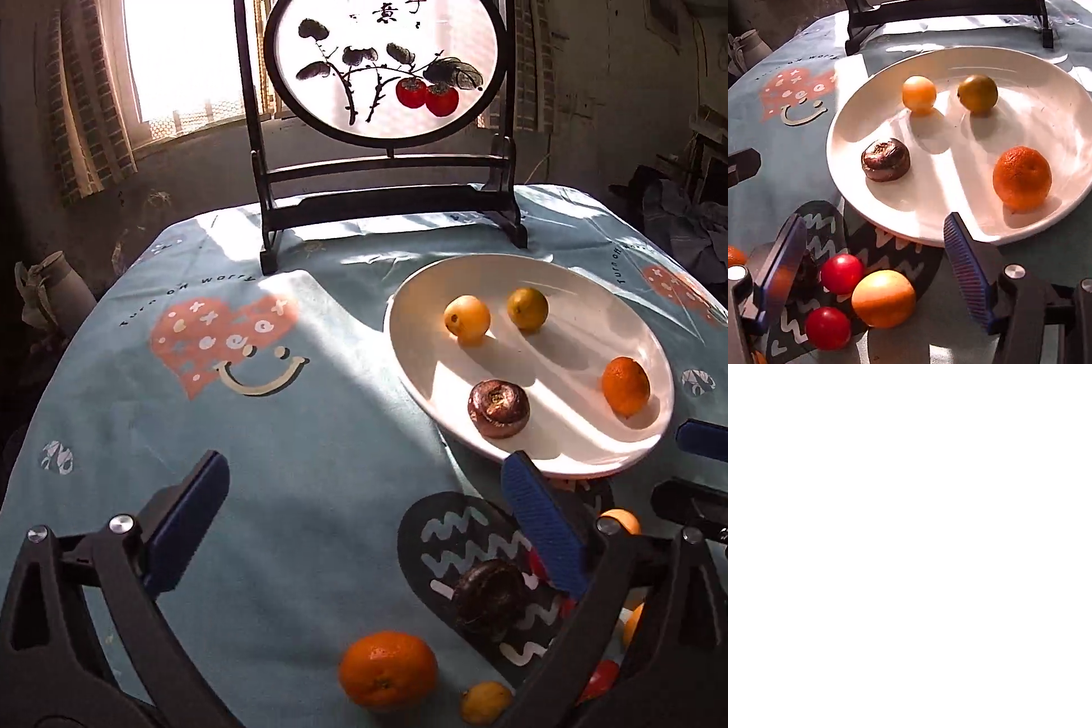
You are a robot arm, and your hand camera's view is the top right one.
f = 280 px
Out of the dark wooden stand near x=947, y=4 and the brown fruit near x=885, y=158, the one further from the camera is the dark wooden stand.
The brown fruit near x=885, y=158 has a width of 4.1 centimetres.
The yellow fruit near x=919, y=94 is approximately 3.6 centimetres in width.
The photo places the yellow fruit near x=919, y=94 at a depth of 26.9 centimetres.
